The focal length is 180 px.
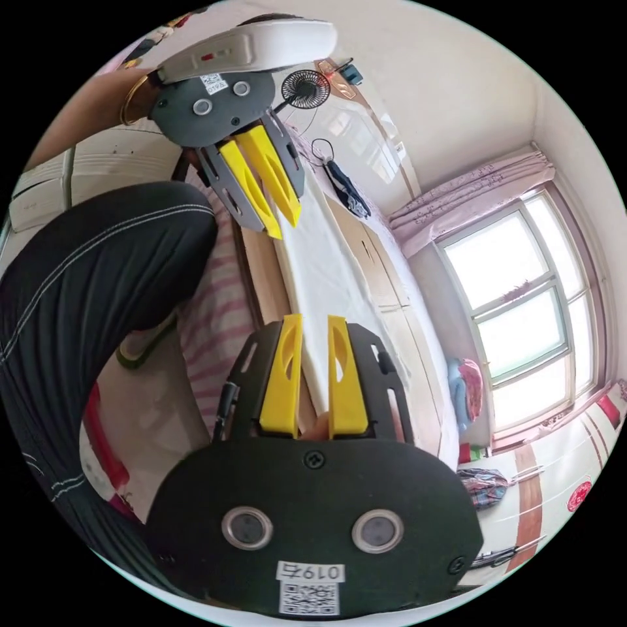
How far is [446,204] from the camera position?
210.0 cm

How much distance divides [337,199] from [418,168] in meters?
2.03

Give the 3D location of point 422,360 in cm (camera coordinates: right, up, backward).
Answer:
(68.2, -28.1, -104.3)

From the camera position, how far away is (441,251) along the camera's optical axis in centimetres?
256.0

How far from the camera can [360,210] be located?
1.22 meters

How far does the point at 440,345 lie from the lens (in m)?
2.50

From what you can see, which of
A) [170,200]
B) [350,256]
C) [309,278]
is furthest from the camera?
[350,256]

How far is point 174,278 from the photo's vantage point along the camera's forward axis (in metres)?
0.31

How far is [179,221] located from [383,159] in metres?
2.29

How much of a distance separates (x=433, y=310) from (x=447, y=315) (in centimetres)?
24.9

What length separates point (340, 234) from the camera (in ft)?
2.01

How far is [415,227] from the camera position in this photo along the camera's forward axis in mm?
2466

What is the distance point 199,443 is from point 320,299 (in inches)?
35.56

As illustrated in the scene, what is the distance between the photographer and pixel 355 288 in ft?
1.89

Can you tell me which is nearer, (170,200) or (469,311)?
(170,200)

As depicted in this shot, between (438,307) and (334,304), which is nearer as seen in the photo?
(334,304)

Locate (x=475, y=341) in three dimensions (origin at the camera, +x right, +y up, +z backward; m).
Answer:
(2.491, -0.381, -2.230)

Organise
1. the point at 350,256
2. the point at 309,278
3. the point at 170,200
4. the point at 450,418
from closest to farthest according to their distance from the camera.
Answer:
the point at 170,200, the point at 309,278, the point at 350,256, the point at 450,418

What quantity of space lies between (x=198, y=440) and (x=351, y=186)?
187.1cm

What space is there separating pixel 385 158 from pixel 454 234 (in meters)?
1.92

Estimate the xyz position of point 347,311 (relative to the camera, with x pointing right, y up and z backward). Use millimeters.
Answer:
(80, 15, -475)

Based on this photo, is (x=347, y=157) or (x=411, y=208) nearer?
(x=347, y=157)

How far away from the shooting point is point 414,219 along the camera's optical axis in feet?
7.97
